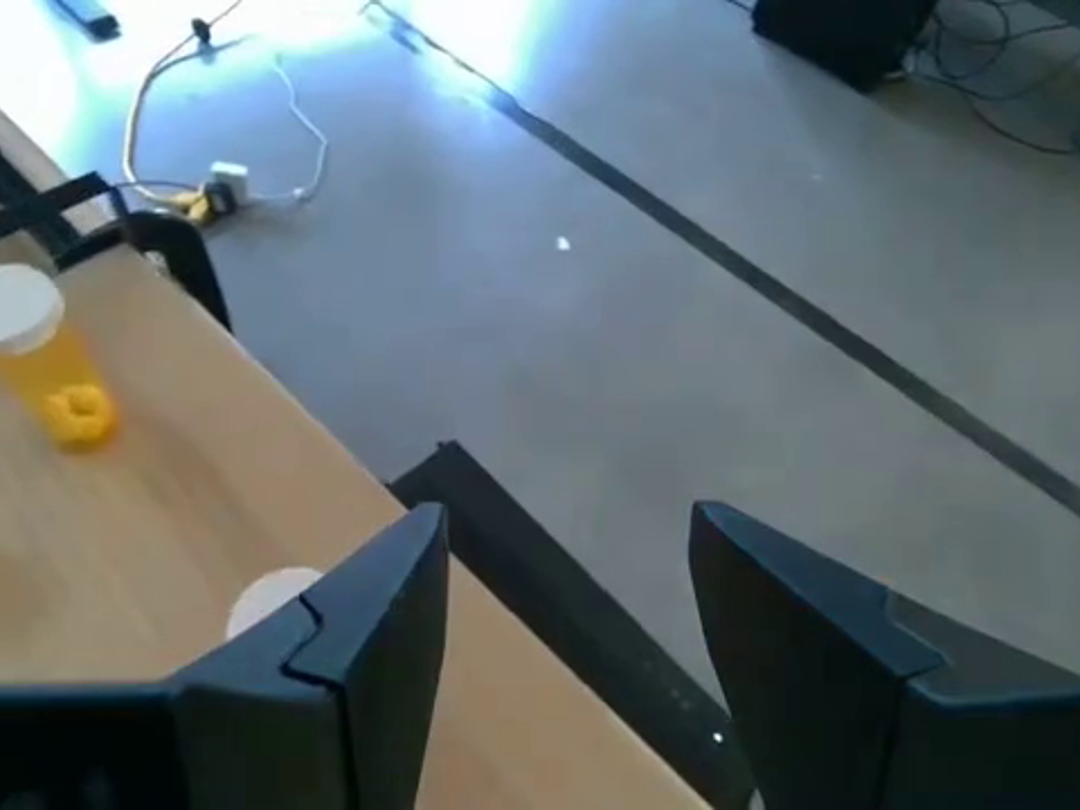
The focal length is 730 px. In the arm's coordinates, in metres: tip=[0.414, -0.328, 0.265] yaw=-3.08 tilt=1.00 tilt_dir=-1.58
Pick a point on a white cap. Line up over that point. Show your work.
White cap: at (5, 302)
Going straight down, the gripper lands at: (505, 720)
Gap right in the picture ≈ -0.137 m
Gap up in the picture ≈ 0.083 m
Picture right, in the arm's axes = (cos(yaw), sin(yaw)) = (cos(-3.08), sin(-3.08)) = (-0.998, -0.062)
Picture up, in the arm's axes = (-sin(yaw), cos(yaw)) = (0.062, -0.998)
Move = gap right * picture right + gap up * picture up = -0.137 * (-0.998, -0.062) + 0.083 * (0.062, -0.998) = (0.142, -0.074) m
Target = tip + move = (0.414, -0.328) + (0.142, -0.074) = (0.556, -0.402) m
Distance to move = sqrt(0.142^2 + (-0.074)^2) = 0.160 m
Lined up to begin with (within 0.02 m)? 0.160 >= 0.02, so no
